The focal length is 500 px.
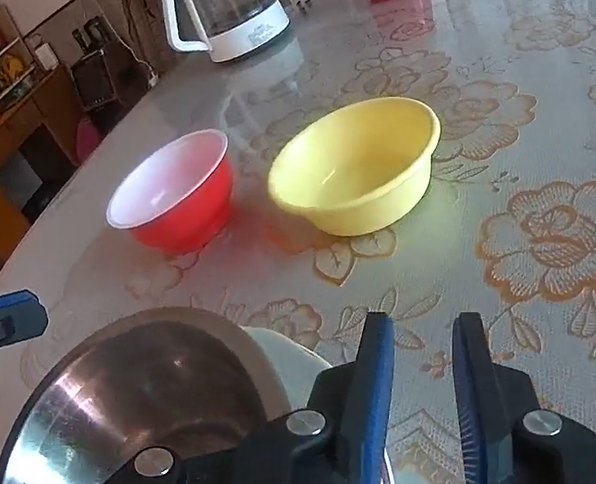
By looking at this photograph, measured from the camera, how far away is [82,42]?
257.2 cm

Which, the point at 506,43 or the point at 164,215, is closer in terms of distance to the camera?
the point at 164,215

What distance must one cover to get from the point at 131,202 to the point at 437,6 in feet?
1.361

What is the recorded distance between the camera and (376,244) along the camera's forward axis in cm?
29.7

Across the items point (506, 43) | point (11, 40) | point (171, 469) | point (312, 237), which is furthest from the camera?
point (11, 40)

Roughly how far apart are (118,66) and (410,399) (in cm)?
269.2

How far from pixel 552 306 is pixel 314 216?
0.484 ft

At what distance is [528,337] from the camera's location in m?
0.205

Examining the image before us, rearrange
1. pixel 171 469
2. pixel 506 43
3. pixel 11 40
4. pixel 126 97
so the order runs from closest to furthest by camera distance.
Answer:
pixel 171 469
pixel 506 43
pixel 126 97
pixel 11 40

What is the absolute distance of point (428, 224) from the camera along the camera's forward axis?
287 mm

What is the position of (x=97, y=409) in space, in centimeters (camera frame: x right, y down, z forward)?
(-10.6, 8.5, 23.0)

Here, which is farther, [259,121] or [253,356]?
[259,121]

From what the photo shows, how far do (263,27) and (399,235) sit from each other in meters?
0.487

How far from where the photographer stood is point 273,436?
0.257 ft

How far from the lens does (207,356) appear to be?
210 mm

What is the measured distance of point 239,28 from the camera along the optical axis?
65.2 centimetres

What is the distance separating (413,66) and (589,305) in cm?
31.8

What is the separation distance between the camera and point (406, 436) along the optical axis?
0.203 meters

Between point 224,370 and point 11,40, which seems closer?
point 224,370

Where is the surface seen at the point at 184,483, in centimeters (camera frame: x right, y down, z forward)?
(-2.1, 4.0, 7.5)

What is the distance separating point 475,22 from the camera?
0.460 meters

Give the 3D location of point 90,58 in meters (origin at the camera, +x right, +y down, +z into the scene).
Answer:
(-1.212, -0.963, 2.481)

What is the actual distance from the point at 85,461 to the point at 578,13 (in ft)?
1.748
